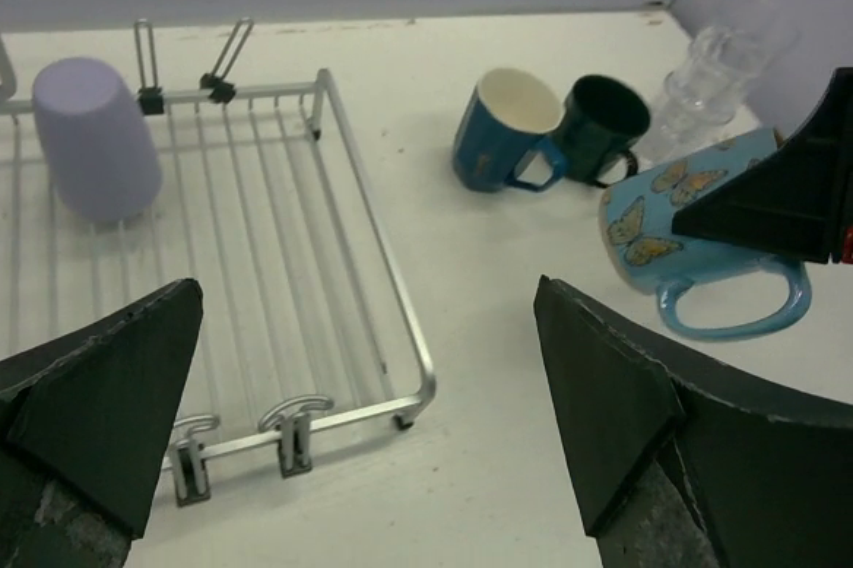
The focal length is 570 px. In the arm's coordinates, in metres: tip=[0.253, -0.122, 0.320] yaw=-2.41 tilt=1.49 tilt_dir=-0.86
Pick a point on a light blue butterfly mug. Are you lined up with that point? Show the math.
Light blue butterfly mug: at (663, 262)
Spot straight below the gripper: (283, 519)
Error right in the image ≈ 0.209 m
Error up in the image ≈ 0.123 m
Image right, in the arm's axes = (cos(yaw), sin(yaw)) = (cos(-2.41), sin(-2.41)) = (-0.744, -0.668)
Image up, in the arm's axes = (-sin(yaw), cos(yaw)) = (0.668, -0.744)
Move = error right × image right + error up × image up = 0.209 × (-0.744, -0.668) + 0.123 × (0.668, -0.744) = (-0.073, -0.231) m
Target = tip + move = (0.253, -0.122) + (-0.073, -0.231) = (0.180, -0.353) m
Distance to move = √((-0.073)² + (-0.231)²) = 0.242 m
Lined up (within 0.02 m)? 0.242 ≥ 0.02, so no
